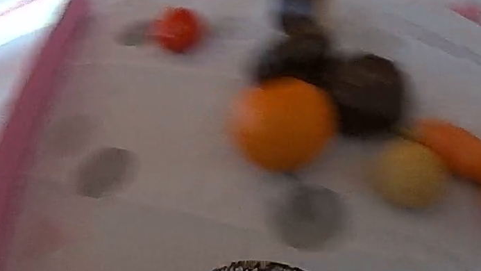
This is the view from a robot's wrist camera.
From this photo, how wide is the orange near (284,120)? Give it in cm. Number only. 4.3
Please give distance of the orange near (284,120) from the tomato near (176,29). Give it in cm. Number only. 11.4
